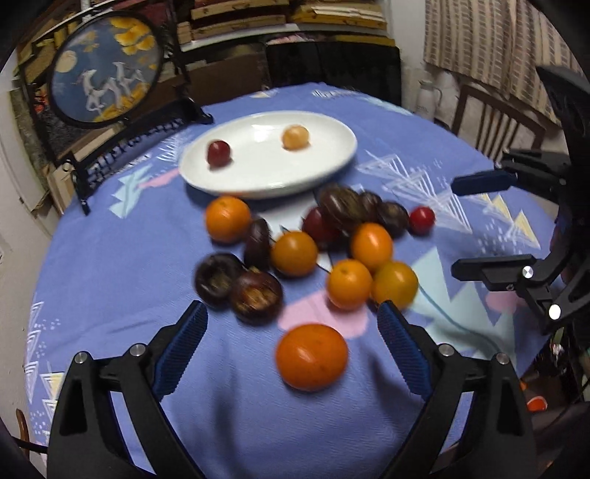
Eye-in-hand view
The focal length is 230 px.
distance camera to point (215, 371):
14.0cm
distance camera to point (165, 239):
23.8cm
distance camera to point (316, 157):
30.4cm
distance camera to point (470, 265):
9.7cm
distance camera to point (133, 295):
18.9cm
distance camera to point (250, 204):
25.7cm
